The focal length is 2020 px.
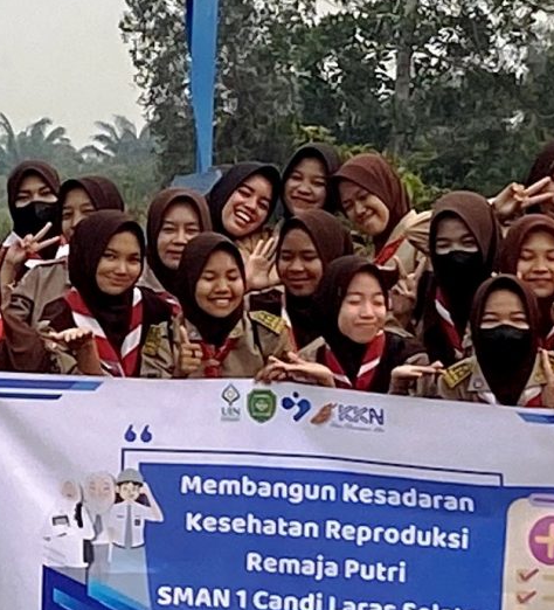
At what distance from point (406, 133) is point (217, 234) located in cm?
1811

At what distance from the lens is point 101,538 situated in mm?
5983

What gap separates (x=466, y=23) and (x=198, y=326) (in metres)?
18.6

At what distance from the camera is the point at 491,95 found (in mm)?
24484

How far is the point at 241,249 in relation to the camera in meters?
7.29

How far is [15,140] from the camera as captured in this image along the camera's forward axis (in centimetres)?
2933

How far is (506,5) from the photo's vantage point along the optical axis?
2414cm

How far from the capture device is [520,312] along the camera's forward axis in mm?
6020

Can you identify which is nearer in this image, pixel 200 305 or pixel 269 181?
pixel 200 305

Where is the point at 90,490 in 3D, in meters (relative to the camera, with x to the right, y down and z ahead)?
(-0.55, 0.55, 6.01)

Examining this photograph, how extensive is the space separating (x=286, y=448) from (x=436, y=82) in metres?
19.1

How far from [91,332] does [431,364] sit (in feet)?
3.47

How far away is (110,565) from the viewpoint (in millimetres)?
5969

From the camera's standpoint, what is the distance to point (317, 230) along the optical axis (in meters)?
6.80

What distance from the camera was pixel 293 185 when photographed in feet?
25.2

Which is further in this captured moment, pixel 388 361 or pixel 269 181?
pixel 269 181

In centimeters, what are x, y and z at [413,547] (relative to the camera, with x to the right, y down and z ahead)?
(39, 70, 593)

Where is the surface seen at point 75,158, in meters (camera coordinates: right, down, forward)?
(-2.86, -2.08, 28.56)

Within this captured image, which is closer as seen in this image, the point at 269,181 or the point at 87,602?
the point at 87,602

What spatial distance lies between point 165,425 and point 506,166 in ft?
60.4

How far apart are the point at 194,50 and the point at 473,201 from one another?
230 inches
